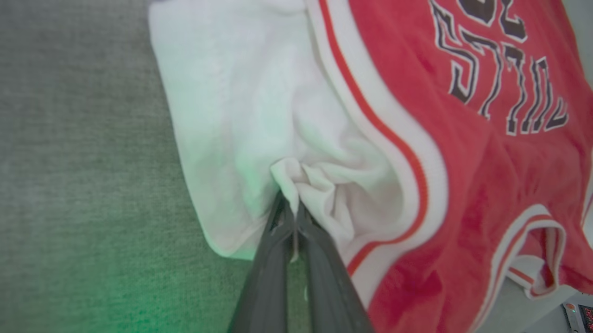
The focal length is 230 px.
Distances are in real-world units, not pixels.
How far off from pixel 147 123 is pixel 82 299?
0.069 meters

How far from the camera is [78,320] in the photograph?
77mm

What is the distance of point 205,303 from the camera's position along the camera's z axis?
0.092 meters

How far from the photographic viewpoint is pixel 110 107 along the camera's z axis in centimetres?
8.1

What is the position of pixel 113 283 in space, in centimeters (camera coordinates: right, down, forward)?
(-6.7, 4.6, 8.2)

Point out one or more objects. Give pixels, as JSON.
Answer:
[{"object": "bunched white sleeve", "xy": [260, 116]}]

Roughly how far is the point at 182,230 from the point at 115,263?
26mm

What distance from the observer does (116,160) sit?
0.082 meters

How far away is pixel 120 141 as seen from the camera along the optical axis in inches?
3.23

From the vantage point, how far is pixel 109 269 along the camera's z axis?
0.268 ft

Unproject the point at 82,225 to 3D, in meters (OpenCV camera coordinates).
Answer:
(-0.076, 0.023, 0.079)

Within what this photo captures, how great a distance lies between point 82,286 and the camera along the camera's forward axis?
7.9 cm

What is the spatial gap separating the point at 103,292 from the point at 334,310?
0.280 feet

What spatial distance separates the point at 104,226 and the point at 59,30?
0.073 metres

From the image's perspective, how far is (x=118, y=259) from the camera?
8.3cm
